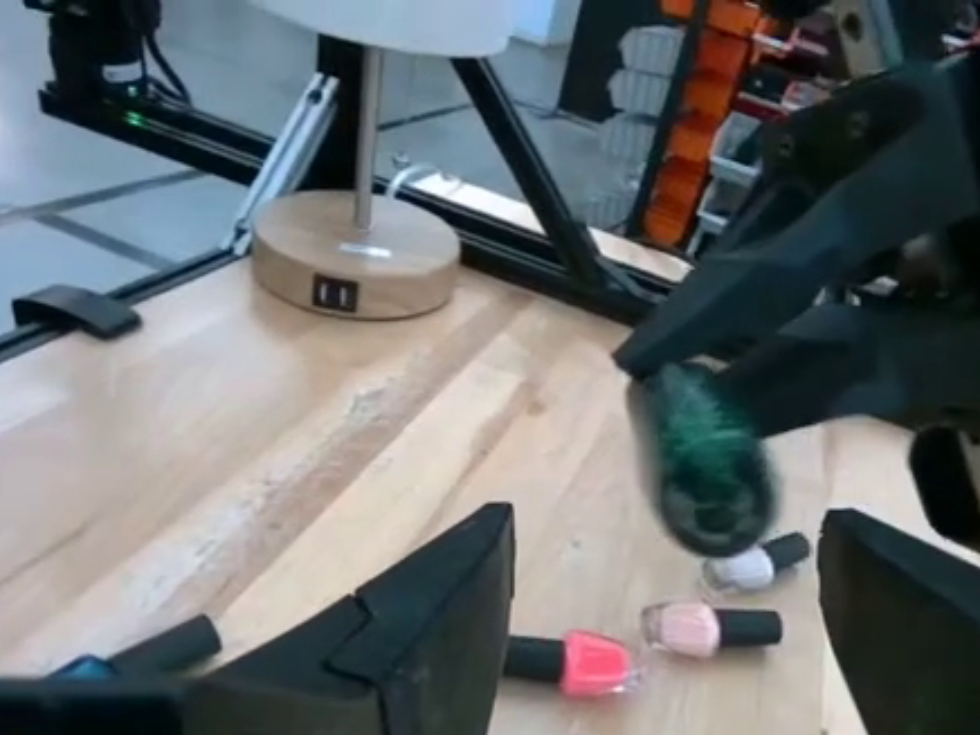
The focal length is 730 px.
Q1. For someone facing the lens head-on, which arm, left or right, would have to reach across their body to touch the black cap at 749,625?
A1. right

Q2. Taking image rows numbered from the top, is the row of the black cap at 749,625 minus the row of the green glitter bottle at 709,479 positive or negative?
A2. positive

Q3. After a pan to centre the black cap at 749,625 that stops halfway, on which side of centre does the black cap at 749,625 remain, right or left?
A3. right

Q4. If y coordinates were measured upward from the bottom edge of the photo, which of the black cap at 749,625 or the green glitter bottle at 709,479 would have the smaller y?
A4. the black cap

